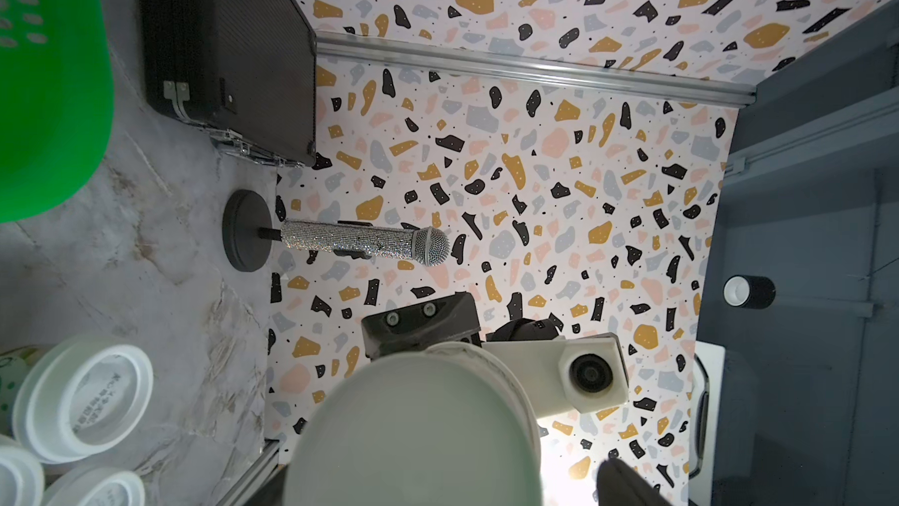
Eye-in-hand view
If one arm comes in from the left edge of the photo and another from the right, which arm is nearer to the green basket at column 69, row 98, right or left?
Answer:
Left.
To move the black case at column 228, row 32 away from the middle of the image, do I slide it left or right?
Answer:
Left.
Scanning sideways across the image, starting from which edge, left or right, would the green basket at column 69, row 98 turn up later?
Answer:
Right.
